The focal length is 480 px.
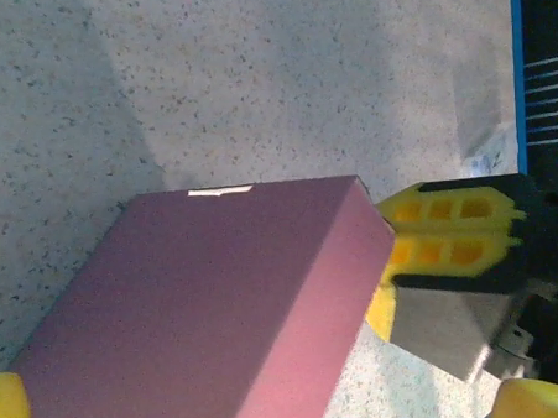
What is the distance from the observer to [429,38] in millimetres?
482

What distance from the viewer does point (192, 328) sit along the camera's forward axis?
14.1 cm

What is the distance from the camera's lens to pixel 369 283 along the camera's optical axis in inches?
5.84

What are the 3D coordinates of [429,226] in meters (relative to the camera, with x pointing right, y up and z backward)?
(0.051, -0.006, -0.167)

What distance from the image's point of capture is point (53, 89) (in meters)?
0.211

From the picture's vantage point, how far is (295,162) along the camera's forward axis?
0.328 m

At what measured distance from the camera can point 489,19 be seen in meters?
0.598

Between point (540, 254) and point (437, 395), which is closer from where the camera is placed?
point (540, 254)

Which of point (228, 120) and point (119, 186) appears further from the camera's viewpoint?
point (228, 120)

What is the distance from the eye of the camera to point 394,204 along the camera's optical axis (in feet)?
0.601

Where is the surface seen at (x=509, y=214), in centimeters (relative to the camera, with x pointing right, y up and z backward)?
(7.3, -0.2, -15.7)

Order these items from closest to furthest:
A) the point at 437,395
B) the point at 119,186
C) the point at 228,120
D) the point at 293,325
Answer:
the point at 293,325
the point at 119,186
the point at 228,120
the point at 437,395

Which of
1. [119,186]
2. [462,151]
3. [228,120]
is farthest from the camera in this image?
[462,151]

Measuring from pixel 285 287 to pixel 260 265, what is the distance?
15 millimetres

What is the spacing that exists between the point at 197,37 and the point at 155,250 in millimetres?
142

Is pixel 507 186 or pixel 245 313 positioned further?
pixel 507 186

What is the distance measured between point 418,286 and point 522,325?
36 millimetres

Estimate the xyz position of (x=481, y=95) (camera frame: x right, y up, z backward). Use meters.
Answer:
(0.233, 0.130, -0.572)

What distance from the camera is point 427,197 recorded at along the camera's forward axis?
178 millimetres

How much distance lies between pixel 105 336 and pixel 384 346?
0.290 m

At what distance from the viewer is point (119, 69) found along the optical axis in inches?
9.25

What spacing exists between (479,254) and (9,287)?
180 mm

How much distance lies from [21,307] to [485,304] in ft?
0.584
